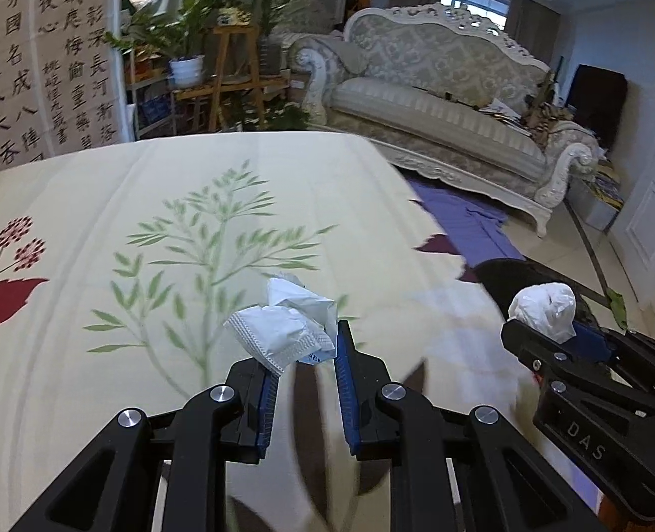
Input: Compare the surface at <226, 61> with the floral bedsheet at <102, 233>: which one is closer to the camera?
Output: the floral bedsheet at <102, 233>
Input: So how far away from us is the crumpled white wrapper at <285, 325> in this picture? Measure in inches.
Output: around 3.6 inches
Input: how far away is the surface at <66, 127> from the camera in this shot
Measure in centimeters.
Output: around 69.2 centimeters
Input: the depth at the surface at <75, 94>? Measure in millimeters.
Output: around 661 millimeters
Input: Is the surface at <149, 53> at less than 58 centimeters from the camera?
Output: no
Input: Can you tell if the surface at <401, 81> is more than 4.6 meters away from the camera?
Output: no
